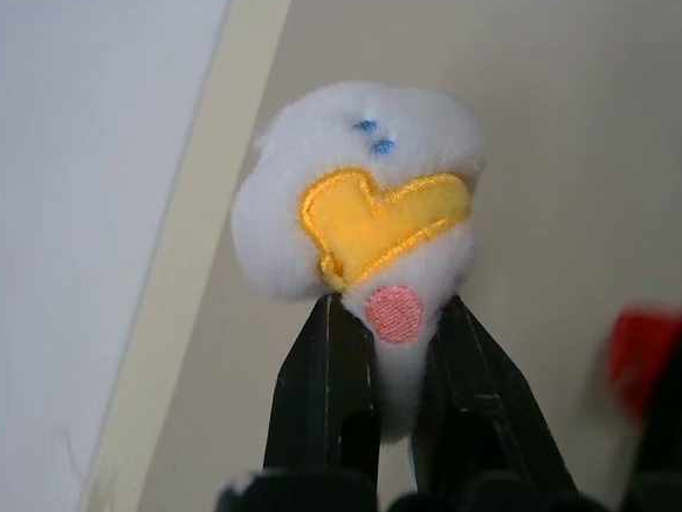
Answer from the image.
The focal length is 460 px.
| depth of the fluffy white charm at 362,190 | 3.0 inches. |
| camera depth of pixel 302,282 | 3.2 inches. |
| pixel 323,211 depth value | 3.0 inches. |
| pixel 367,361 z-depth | 2.6 inches. |
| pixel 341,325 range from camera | 2.8 inches. |
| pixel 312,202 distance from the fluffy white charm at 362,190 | 0.3 inches. |
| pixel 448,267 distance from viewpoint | 2.8 inches. |
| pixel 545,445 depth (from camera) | 2.4 inches. |
